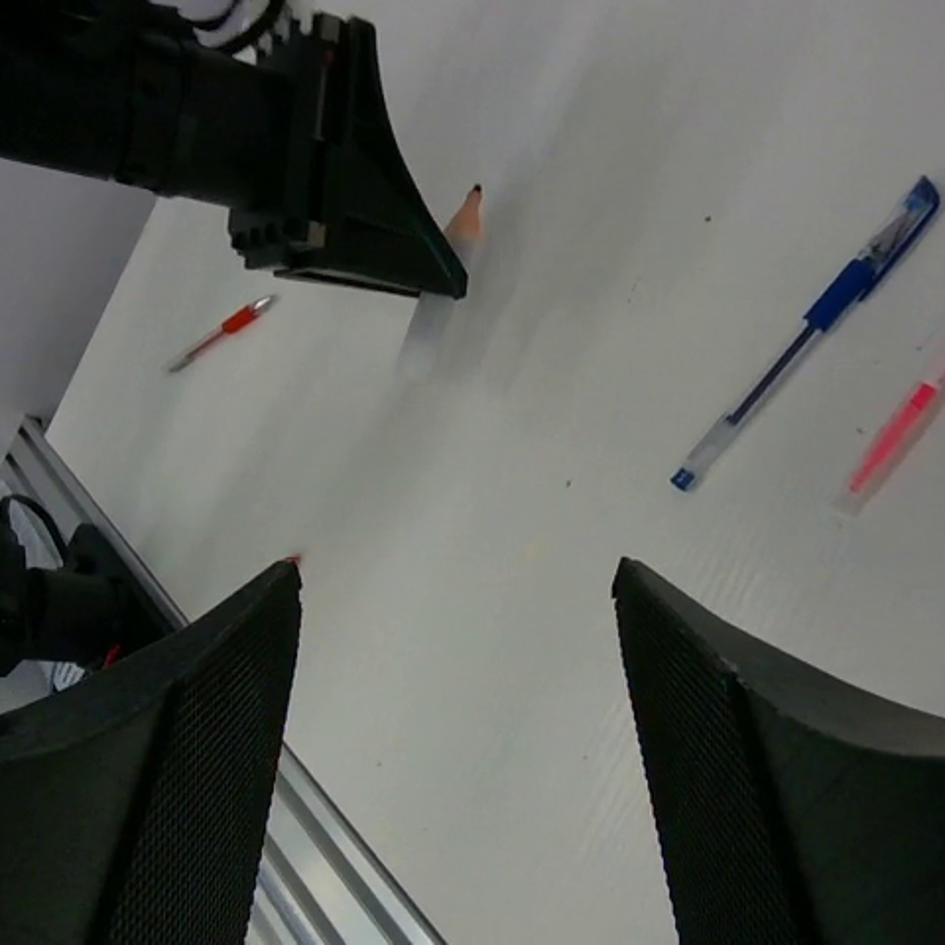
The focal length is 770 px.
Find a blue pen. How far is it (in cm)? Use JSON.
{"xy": [867, 270], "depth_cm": 29.5}
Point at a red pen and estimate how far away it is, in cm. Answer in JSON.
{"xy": [249, 314], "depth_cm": 55.5}
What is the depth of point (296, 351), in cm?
51.7
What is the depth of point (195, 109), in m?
0.283
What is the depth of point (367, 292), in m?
0.486
